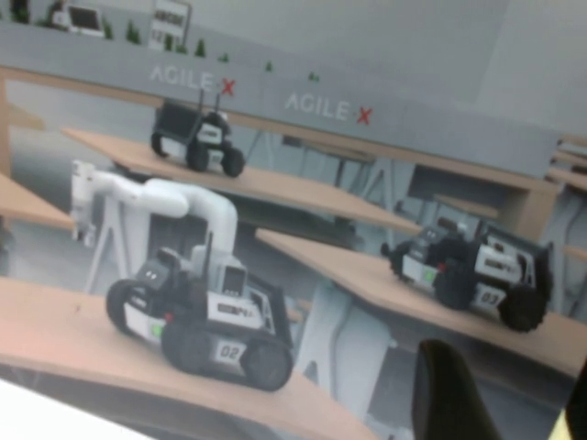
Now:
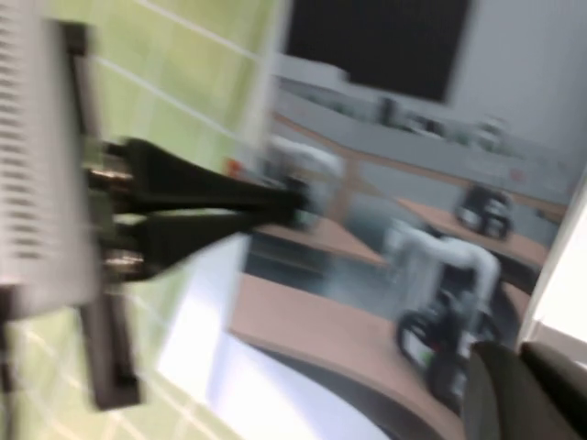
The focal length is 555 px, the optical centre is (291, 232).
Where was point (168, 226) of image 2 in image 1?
out of view
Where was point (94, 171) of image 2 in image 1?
out of view
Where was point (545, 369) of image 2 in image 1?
on the gripper
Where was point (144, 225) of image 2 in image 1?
out of view
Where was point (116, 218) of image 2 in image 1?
out of view
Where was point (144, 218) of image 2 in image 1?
out of view
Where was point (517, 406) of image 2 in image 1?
on the gripper
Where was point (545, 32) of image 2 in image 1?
out of view
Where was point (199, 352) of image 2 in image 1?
out of view
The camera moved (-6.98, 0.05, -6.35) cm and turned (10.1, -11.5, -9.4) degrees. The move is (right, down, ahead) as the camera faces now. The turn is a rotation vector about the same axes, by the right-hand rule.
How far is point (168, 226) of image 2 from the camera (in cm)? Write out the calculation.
In image 1: out of view, so can't triangulate
Depth ≈ 21.0 cm
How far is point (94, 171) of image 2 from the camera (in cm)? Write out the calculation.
In image 1: out of view, so can't triangulate
Depth ≈ 19.4 cm
